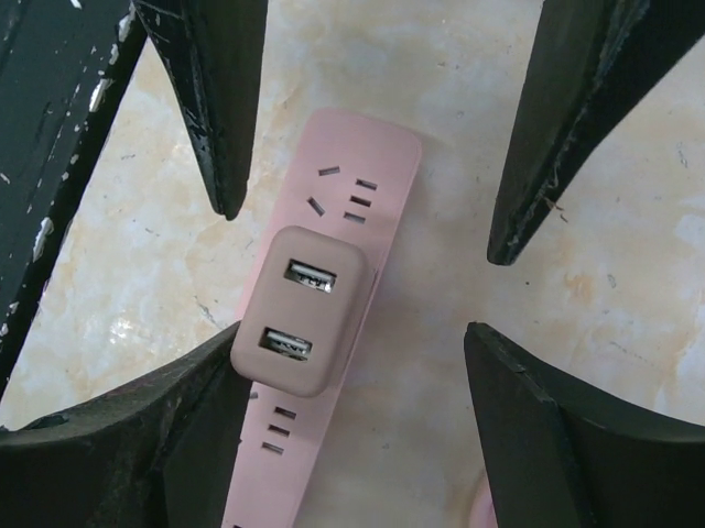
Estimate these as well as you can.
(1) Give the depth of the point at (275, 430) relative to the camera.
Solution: The point at (275, 430) sits about 20.1cm away.
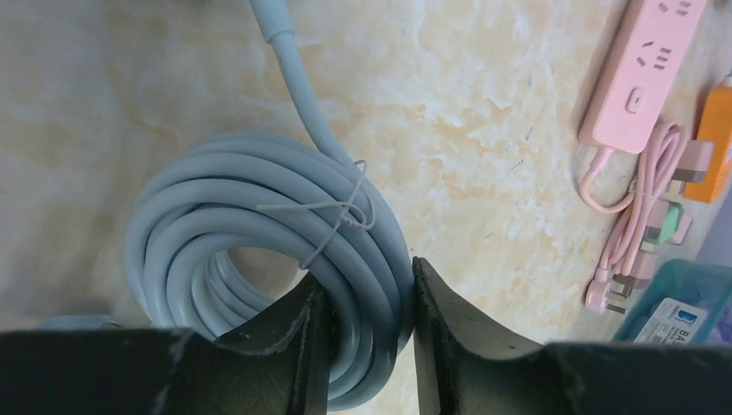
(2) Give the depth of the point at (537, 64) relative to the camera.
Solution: The point at (537, 64) sits about 26.2cm away.
